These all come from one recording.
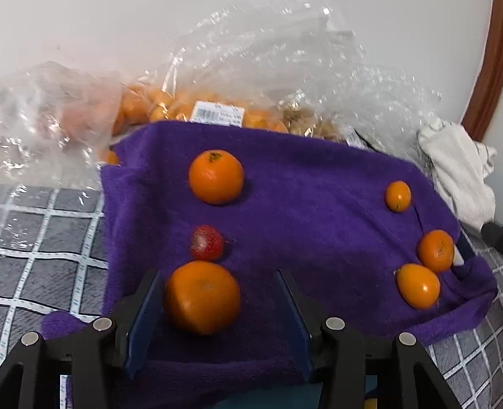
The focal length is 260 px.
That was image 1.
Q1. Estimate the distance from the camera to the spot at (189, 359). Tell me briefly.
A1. The spot at (189, 359) is at a depth of 11 cm.

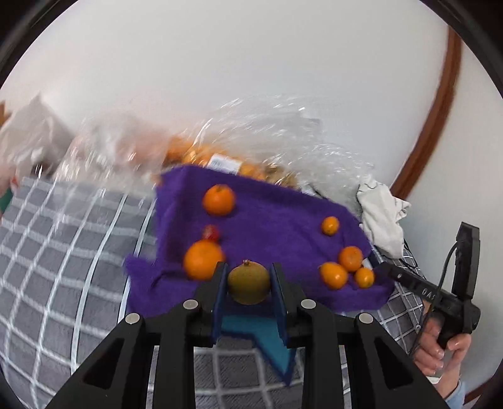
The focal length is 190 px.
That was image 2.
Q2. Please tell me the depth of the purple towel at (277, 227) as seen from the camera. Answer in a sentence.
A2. The estimated depth of the purple towel at (277, 227) from the camera is 30 cm.

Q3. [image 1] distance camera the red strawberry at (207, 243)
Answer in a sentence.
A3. The distance from the camera to the red strawberry at (207, 243) is 15 cm.

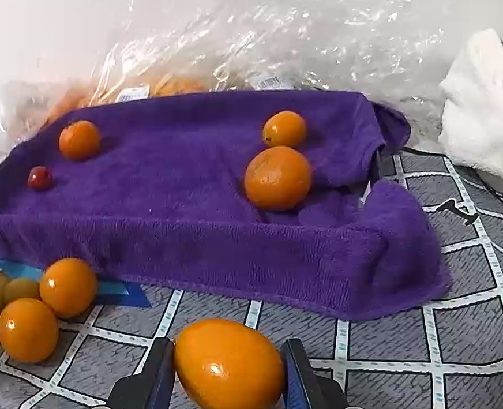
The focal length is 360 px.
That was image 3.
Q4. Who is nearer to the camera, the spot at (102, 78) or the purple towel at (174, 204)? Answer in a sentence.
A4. Between the purple towel at (174, 204) and the spot at (102, 78), the nearer to the camera turns out to be the purple towel at (174, 204).

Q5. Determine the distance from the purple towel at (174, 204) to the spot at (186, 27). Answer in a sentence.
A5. Between the purple towel at (174, 204) and the spot at (186, 27), the distance is 30 cm.

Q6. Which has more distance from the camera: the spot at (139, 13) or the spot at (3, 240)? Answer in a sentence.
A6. Seen from the camera, of the spot at (3, 240) and the spot at (139, 13) the further one is the spot at (139, 13).

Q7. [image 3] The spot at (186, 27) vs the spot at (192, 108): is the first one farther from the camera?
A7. Yes

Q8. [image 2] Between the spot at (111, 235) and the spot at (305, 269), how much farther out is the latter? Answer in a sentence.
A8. Relative to the camera, the spot at (305, 269) is deeper than the spot at (111, 235) by 7 cm.

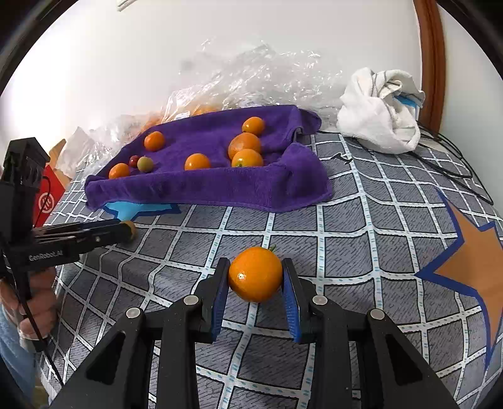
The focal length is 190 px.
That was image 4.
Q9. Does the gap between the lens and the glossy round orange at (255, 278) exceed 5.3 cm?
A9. Yes

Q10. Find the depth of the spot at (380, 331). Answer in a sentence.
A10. The distance between the lens and the spot at (380, 331) is 5 cm.

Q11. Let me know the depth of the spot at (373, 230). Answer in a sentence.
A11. The spot at (373, 230) has a depth from the camera of 13 cm.

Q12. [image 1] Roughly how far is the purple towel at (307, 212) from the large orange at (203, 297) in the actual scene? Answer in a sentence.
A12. The direct distance between the purple towel at (307, 212) and the large orange at (203, 297) works out to 13 cm.

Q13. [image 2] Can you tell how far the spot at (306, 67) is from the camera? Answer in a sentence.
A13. Seen from the camera, the spot at (306, 67) lies at a depth of 32 cm.

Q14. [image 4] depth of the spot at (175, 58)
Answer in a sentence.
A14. The camera is separated from the spot at (175, 58) by 36 cm.

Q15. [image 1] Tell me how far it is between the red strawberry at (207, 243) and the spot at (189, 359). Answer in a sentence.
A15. The Euclidean distance from the red strawberry at (207, 243) to the spot at (189, 359) measures 7 cm.

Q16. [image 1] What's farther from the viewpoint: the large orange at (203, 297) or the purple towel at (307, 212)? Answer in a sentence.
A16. Comparing the large orange at (203, 297) with the purple towel at (307, 212), the object at greater depth is the purple towel.

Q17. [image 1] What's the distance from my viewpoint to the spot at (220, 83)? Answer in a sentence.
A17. By my estimate, the spot at (220, 83) is 29 cm from the camera.

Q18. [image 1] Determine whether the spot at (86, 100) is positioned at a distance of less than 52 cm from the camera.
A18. Yes

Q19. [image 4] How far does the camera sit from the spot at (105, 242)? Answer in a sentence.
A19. The spot at (105, 242) lies at roughly 14 cm from the camera.

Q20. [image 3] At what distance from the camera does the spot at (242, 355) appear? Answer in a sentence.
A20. The spot at (242, 355) appears at a camera distance of 9 cm.

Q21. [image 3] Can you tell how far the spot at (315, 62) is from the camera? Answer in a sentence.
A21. By my estimate, the spot at (315, 62) is 37 cm from the camera.

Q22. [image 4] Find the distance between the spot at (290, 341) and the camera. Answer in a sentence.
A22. Looking through the camera, the spot at (290, 341) is about 10 cm away.

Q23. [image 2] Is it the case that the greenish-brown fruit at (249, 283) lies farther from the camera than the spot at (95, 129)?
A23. No

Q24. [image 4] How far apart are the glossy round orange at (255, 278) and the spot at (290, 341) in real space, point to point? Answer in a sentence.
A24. Taking depth into account, the glossy round orange at (255, 278) and the spot at (290, 341) are 5 cm apart.

